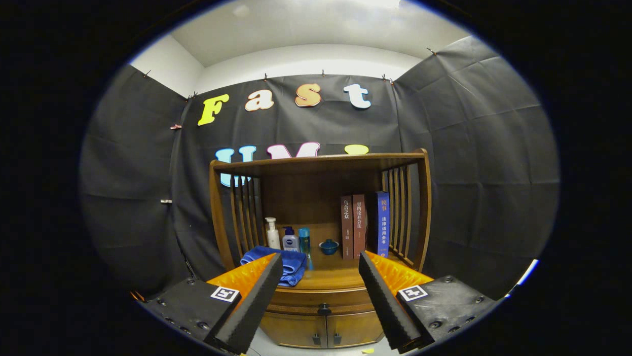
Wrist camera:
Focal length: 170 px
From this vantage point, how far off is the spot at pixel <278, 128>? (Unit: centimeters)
About 110.0 centimeters.
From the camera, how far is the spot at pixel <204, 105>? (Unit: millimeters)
About 1098 millimeters.
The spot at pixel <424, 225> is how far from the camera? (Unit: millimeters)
About 340 millimeters.
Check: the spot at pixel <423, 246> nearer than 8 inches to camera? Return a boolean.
False
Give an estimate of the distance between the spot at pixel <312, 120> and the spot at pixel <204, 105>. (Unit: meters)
About 1.018 meters.
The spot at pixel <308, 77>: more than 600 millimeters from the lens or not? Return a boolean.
True
